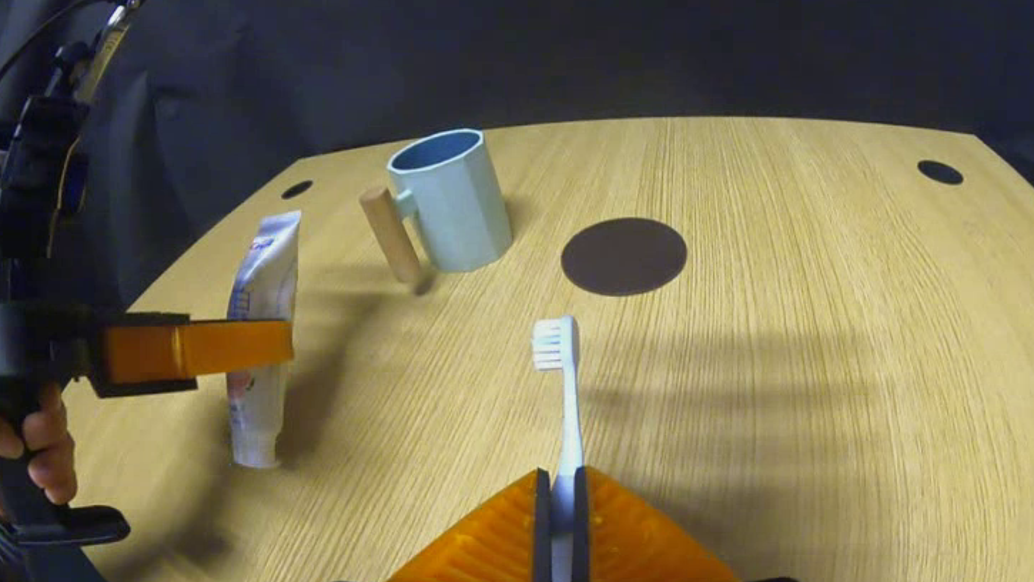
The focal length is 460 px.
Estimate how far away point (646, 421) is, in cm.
22.2
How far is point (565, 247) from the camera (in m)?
0.351
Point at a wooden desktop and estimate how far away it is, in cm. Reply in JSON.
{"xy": [850, 355], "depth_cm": 22.3}
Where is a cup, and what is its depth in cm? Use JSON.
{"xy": [454, 198], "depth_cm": 31.1}
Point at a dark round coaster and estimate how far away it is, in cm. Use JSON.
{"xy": [623, 257], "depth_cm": 33.0}
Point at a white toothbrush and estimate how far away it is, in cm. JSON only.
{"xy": [562, 355], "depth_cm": 17.1}
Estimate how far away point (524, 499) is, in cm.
12.4
